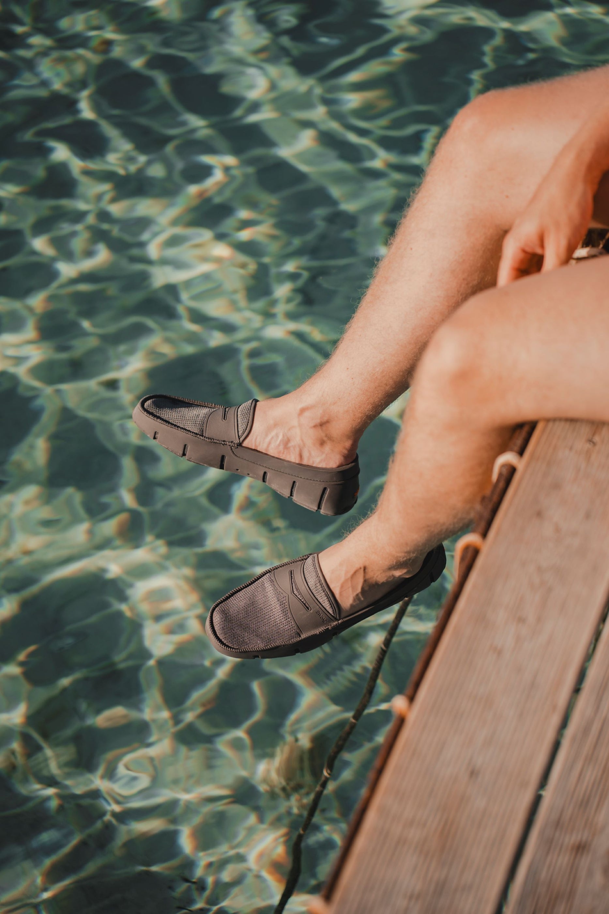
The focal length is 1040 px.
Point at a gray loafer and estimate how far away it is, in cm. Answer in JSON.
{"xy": [297, 608], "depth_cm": 113.2}
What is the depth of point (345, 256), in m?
1.67
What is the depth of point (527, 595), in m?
0.78
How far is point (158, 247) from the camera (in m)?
1.69
